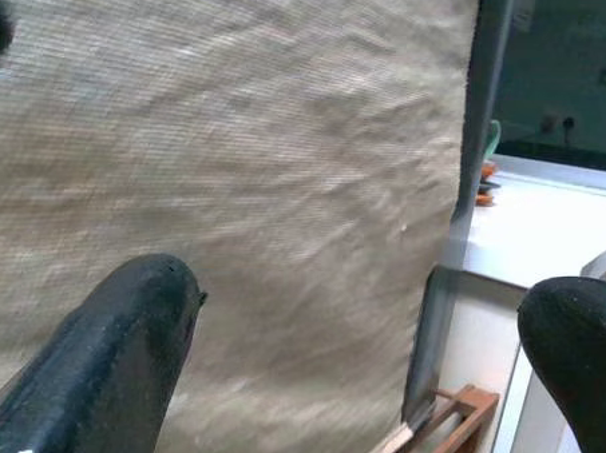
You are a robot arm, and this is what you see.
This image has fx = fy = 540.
> Need depth of pixel (106, 413) from the camera.
Approx. 0.064 metres
> camera to pixel (527, 302) distance pls
Approx. 0.099 metres
> What's the spatial distance between pixel (407, 139) and pixel (167, 271)?
Approx. 0.235 metres
> What distance is pixel (167, 271) from the camera at?
Approx. 0.093 metres
> How far away from the viewer does pixel (150, 316) sit?
Approx. 0.080 metres
> How far away from the viewer does pixel (430, 342) sit?
Approx. 0.438 metres
> What depth would a depth sensor at the camera report for pixel (407, 139)?
Approx. 0.305 metres
> Depth estimate for pixel (539, 348), please.
Approx. 0.094 metres
